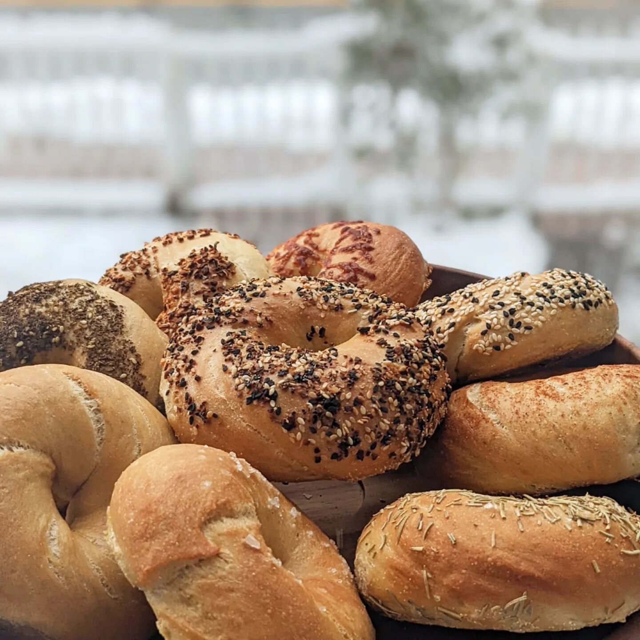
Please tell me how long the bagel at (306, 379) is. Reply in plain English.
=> The longest side of the bagel at (306, 379) is approximately 10.5 centimeters.
